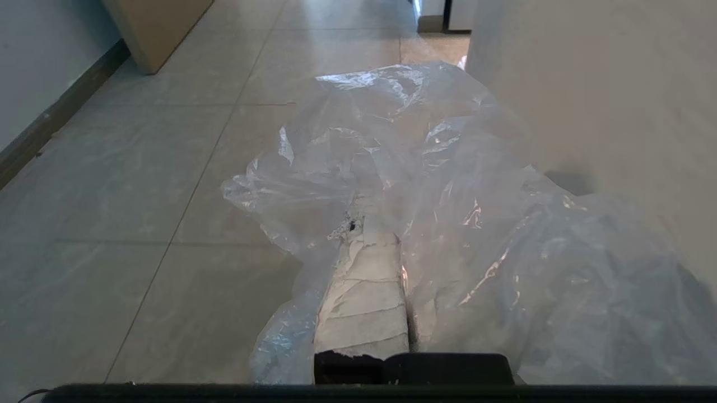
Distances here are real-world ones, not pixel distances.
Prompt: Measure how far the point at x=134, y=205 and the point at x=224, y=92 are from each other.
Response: 0.576 meters

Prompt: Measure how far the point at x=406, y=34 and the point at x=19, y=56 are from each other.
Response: 1.416 meters

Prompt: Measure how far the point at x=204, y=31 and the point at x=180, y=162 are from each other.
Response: 0.960 meters

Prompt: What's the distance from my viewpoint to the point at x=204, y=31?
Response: 1.746 meters

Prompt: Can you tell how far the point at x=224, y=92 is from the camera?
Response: 1.383 meters

